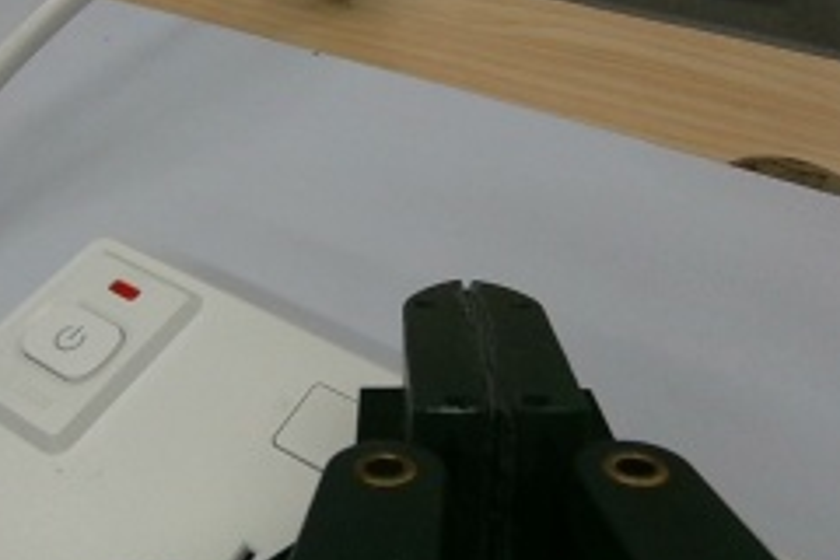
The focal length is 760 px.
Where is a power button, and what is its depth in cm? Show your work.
Location: (71, 341)
Opposite edges: (46, 366), (95, 317)
Apparent size = √((95 - 46)² + (366 - 317)²) = 69 px
Actual size ≈ 1.2 cm
Depth = focal length × actual size / apparent size = 760 × 1.2 / 69 = 13.2 cm
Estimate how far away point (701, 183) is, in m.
0.20
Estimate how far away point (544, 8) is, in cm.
29.2
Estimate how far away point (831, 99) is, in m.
0.25
